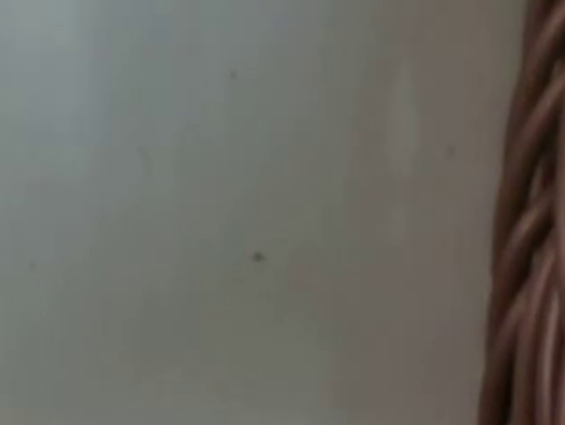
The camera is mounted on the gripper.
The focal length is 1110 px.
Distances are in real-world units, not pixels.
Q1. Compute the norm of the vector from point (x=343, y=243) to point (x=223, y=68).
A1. ~1 inch.

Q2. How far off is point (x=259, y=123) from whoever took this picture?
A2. ~5 inches.

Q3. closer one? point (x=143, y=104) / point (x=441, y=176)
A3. Point (x=143, y=104).

